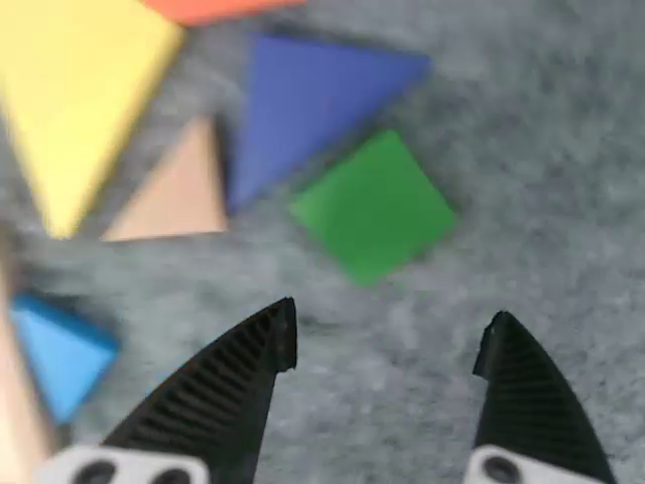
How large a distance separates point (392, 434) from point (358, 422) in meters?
0.01

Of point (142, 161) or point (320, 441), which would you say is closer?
point (142, 161)

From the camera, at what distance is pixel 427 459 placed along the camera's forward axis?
17.9 cm

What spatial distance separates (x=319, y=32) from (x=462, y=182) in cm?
6.0

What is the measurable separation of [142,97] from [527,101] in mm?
108

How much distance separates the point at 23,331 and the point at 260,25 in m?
0.12

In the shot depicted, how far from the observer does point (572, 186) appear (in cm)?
13.9

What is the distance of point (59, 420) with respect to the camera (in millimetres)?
168

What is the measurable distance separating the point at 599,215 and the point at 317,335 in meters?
0.10

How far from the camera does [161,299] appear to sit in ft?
0.52

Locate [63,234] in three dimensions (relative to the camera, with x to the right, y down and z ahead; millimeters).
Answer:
(-77, -1, 139)

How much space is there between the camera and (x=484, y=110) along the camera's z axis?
0.13 m

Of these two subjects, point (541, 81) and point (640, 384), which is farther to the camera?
point (640, 384)

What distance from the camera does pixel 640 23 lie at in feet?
0.40

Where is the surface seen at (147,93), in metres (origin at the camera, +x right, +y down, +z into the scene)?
(-0.047, -0.040, 0.128)

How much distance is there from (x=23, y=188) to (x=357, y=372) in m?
0.12

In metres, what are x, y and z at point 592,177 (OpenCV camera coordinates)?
(0.083, -0.018, 0.138)

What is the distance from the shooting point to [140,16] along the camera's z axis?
11.8 centimetres

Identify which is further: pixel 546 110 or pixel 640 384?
pixel 640 384

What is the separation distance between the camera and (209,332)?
0.16 metres

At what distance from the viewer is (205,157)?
13.1 cm
